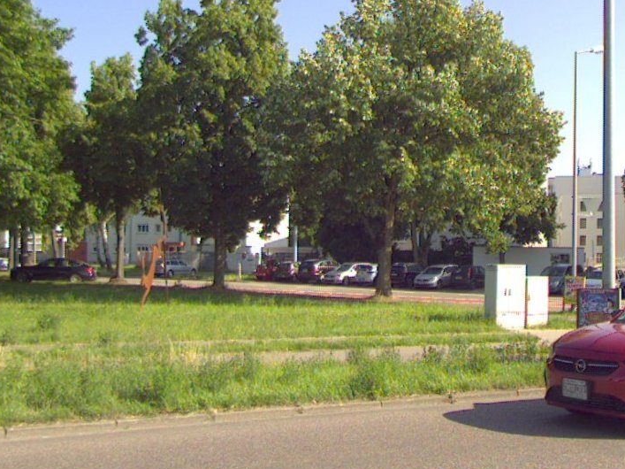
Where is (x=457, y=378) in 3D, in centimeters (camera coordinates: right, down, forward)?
(180, 171, 1064)

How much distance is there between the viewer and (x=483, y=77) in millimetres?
30879

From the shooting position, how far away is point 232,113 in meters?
38.2

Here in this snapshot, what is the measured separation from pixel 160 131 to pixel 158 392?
29701 millimetres

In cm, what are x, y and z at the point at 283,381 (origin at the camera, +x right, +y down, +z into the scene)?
(-33, 162, 997)

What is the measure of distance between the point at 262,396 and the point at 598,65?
24.1 feet

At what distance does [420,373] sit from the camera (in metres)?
10.5

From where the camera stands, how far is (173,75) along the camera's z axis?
38397 mm

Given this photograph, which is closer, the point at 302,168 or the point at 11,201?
the point at 302,168

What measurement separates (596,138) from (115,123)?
31.3 metres

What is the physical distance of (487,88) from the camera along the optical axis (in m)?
35.0

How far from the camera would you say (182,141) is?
36.9m

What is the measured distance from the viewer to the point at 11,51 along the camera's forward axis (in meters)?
34.3

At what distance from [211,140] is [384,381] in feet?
94.9

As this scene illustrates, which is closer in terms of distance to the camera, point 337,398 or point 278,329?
point 337,398

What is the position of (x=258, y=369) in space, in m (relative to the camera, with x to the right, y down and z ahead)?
(-0.67, 1.63, 10.92)

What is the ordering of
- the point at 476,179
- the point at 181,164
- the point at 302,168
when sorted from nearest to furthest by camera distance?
the point at 476,179 → the point at 302,168 → the point at 181,164

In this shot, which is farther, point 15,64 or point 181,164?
point 15,64

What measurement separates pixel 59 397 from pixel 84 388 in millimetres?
259

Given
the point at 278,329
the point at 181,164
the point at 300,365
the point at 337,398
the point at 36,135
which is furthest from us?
the point at 36,135

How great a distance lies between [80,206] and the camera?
52559 mm

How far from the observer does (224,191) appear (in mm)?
38614

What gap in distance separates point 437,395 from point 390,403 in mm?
836
